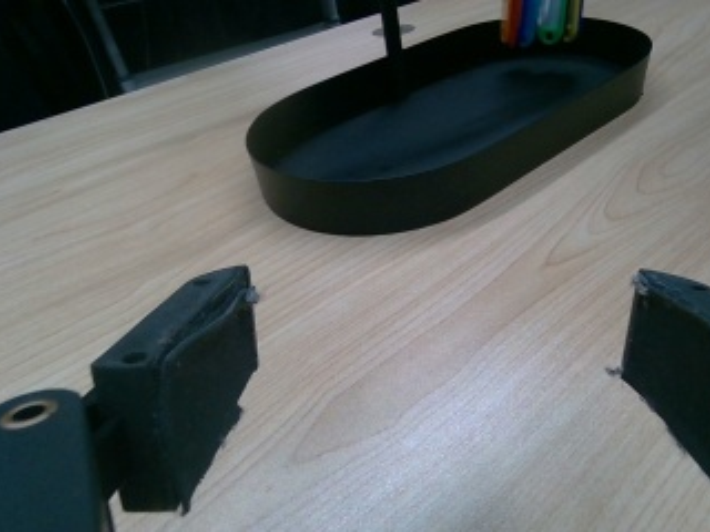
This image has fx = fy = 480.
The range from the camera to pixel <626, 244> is 20.4 centimeters.
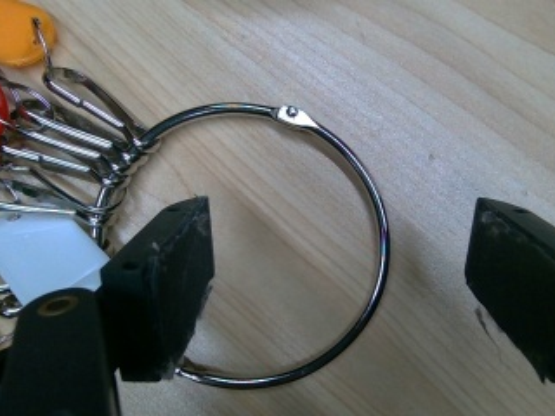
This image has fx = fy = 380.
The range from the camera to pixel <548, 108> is 11.9 centimeters.
